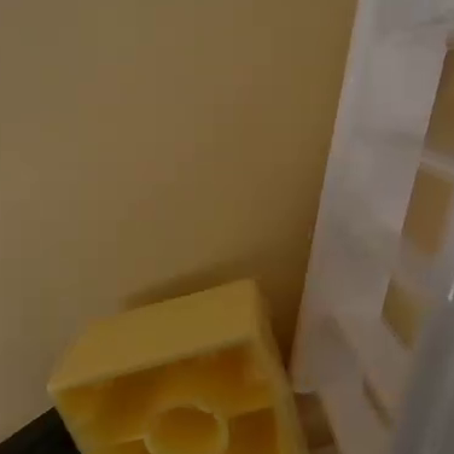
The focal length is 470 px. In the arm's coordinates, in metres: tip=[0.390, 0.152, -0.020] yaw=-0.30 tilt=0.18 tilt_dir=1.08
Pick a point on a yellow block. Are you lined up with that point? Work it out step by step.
Yellow block: pixel (190, 431)
Going straight down, the gripper lands at: (265, 414)
Gap right in the image ≈ -0.011 m
Gap up in the image ≈ 0.013 m (measured in the arm's xy plane; from this camera angle, the point appears below the landing spot)
Image right, in the arm's axes = (cos(yaw), sin(yaw)) = (cos(-0.30), sin(-0.30)) = (0.955, -0.296)
Image up, in the arm's axes = (-sin(yaw), cos(yaw)) = (0.296, 0.955)
Move = gap right × image right + gap up × image up = -0.011 × (0.955, -0.296) + 0.013 × (0.296, 0.955) = (-0.007, 0.016) m
Goal = tip + move = (0.390, 0.152) + (-0.007, 0.016) = (0.383, 0.168) m
Distance to move = √((-0.007)² + 0.016²) = 0.017 m
Lined up (within 0.02 m)? 0.017 < 0.02, so yes
